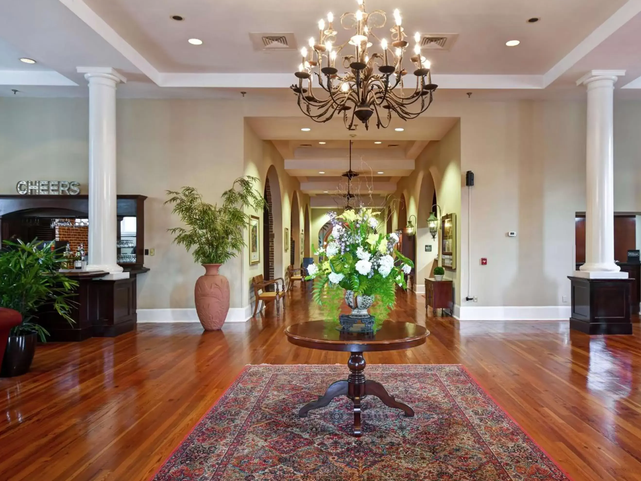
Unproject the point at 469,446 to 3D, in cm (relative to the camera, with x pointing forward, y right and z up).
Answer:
(282, 91, -125)

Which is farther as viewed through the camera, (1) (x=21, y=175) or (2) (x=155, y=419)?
(1) (x=21, y=175)

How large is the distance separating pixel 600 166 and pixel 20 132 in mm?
9185

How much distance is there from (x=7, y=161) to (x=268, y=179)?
514cm

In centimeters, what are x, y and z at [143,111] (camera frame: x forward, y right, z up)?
(792, -295, 215)

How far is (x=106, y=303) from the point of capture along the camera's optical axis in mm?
6641

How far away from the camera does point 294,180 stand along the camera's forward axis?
1521 centimetres

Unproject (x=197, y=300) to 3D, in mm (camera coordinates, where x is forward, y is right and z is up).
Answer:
(7084, -1844, -895)

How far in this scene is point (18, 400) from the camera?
3.81 m

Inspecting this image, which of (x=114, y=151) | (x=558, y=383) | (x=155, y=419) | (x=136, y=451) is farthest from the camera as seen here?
(x=114, y=151)

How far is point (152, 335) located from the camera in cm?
668

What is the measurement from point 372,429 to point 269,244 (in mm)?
8886

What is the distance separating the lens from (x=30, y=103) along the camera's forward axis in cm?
803

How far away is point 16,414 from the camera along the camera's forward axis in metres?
3.50

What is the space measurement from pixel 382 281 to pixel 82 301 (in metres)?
4.83

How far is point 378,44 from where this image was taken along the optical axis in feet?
20.0

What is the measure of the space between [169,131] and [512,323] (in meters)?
6.45

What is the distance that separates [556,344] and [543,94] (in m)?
4.11

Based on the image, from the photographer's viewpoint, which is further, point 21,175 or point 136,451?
point 21,175

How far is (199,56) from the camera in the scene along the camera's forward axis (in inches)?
260

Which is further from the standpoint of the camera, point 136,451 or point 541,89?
point 541,89

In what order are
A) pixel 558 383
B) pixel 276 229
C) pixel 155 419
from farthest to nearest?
pixel 276 229 → pixel 558 383 → pixel 155 419

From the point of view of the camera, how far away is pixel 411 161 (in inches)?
493
